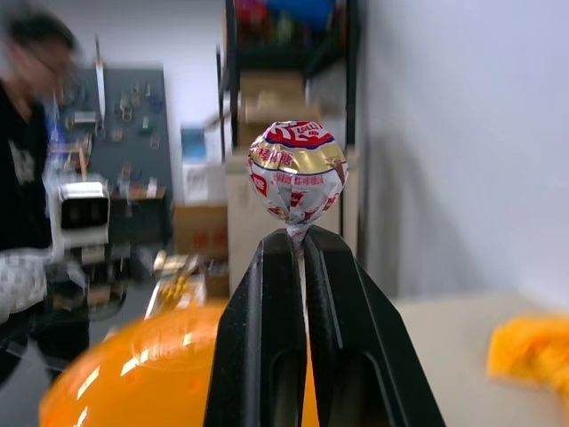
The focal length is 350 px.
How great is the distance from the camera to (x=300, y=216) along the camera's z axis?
0.310 feet

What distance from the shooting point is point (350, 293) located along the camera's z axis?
0.221ft

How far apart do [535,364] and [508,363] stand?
0.034 m

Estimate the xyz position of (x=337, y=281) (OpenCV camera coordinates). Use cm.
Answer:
(1.2, 1.4, 6.9)

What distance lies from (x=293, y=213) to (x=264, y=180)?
0.012m

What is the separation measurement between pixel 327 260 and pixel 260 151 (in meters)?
0.040

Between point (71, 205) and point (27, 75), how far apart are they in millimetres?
861

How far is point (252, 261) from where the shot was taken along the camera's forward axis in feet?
0.268

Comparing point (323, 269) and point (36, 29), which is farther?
point (36, 29)

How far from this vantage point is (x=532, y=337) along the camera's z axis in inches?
19.67

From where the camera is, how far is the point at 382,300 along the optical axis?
0.068m

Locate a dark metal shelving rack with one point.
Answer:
(290, 54)

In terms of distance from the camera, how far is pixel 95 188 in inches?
12.38

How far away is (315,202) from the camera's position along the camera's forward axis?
0.307 ft

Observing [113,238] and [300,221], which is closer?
[300,221]

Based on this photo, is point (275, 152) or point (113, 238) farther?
point (113, 238)

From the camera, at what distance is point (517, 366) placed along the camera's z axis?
0.494 metres

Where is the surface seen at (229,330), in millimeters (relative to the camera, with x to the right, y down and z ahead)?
(-9, 22, 64)
